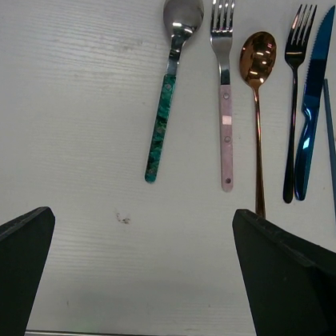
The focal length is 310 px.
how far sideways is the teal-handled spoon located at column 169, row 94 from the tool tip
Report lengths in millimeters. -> 21mm to the right
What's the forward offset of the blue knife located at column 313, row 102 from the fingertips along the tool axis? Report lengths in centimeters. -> 20.5cm
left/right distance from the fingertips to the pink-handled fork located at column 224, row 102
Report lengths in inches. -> 3.2in to the right
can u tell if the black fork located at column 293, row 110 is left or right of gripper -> Right
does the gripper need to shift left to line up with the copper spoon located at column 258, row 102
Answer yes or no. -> No
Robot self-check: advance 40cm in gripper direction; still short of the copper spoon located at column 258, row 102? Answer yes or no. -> No
